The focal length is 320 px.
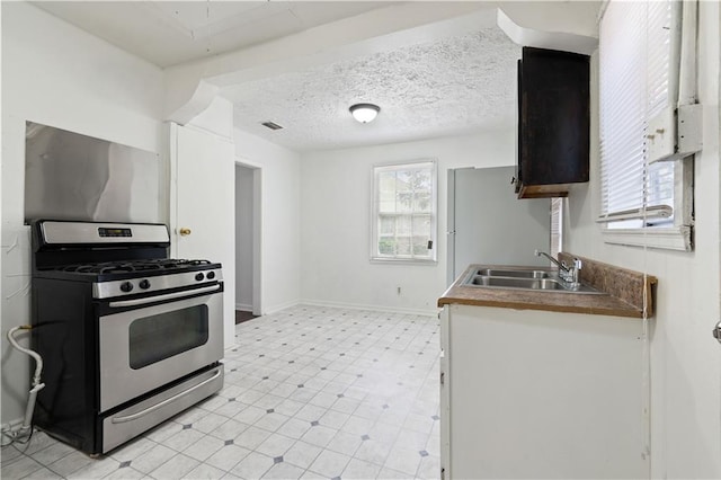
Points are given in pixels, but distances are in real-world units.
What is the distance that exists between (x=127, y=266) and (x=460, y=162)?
13.3ft

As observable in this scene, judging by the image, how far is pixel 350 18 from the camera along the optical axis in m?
2.00

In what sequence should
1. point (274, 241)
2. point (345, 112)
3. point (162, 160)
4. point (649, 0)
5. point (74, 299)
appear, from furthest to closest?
point (274, 241) > point (345, 112) > point (162, 160) > point (74, 299) > point (649, 0)

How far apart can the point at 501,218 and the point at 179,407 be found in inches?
122

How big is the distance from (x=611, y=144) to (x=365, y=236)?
3.90m

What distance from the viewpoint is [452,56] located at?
8.23ft

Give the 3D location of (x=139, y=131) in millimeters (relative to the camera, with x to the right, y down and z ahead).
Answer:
(-1760, -864, 2564)

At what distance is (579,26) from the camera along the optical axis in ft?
5.22

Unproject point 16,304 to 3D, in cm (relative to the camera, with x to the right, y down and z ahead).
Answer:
(-202, 38, 189)

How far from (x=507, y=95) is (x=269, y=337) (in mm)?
3597

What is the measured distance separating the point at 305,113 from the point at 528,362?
10.9 ft

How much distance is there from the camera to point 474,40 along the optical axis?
2.30 meters

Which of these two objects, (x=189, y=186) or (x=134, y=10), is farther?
(x=189, y=186)

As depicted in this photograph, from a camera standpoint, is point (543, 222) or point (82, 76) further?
point (543, 222)

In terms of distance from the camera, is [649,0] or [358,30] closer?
[649,0]

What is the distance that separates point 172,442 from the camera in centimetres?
183

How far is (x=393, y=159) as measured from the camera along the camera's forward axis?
195 inches

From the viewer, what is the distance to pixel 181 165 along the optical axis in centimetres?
279

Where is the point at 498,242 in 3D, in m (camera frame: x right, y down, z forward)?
(1.38, 0.03, 3.23)

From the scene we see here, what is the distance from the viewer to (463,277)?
6.98ft

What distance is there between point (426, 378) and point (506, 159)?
3.12 meters

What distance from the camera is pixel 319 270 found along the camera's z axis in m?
5.45

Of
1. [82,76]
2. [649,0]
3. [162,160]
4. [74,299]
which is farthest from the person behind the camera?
[162,160]
